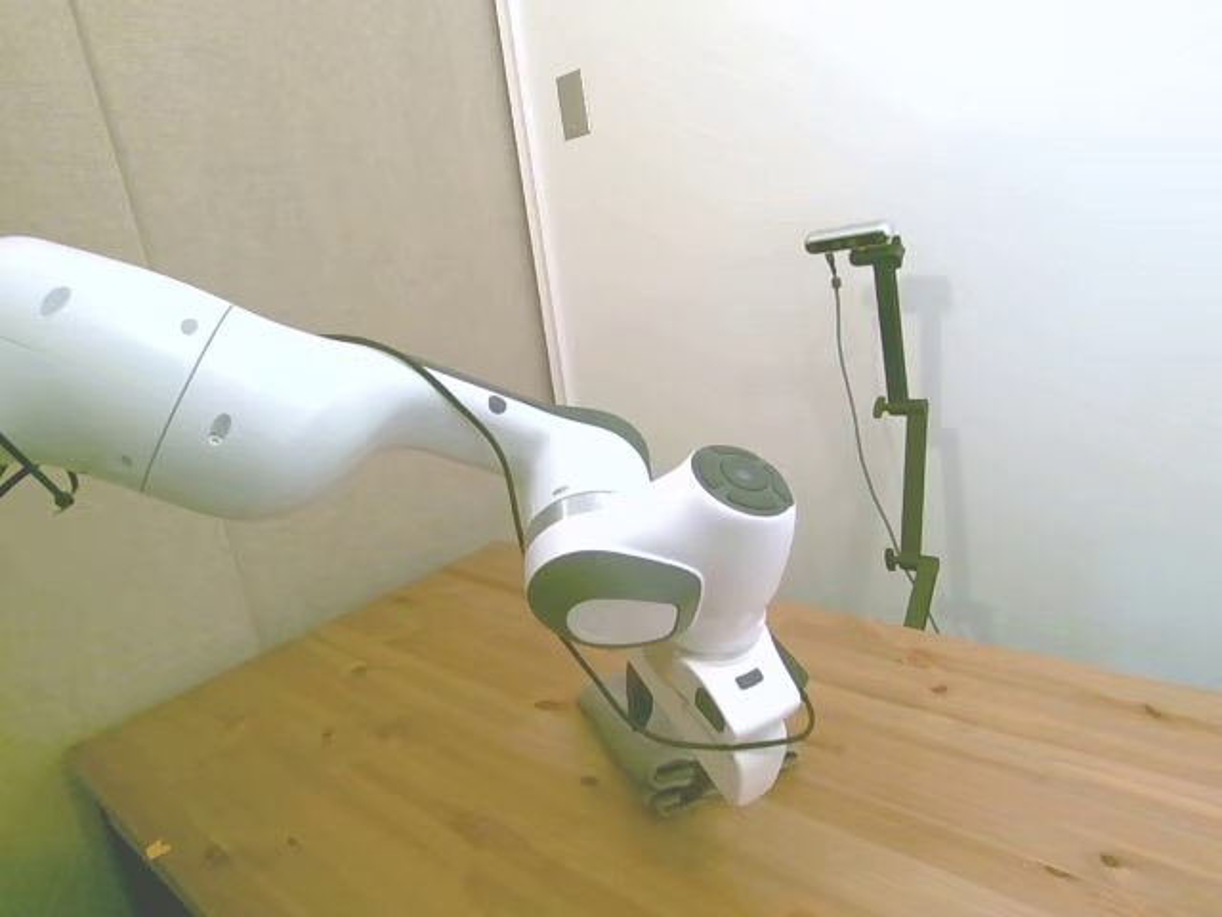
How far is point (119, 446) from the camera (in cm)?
35.3
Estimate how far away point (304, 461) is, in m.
0.380
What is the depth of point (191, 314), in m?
0.366
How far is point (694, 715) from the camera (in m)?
0.581
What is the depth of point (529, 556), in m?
0.487
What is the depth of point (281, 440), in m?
0.368
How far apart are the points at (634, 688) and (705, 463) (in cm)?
29.6
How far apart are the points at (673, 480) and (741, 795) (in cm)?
24.8
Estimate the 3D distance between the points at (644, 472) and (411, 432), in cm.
16.3
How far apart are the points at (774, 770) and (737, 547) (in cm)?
19.7
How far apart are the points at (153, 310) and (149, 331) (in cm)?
1.2
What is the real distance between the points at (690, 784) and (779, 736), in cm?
13.3
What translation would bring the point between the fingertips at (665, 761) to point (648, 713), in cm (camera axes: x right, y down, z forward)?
-1.5, -3.8, 1.7
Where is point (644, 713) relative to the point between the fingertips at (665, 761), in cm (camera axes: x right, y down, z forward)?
-1.9, -4.0, 1.3
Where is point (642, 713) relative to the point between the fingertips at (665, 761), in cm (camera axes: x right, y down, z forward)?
-2.1, -4.0, 1.1
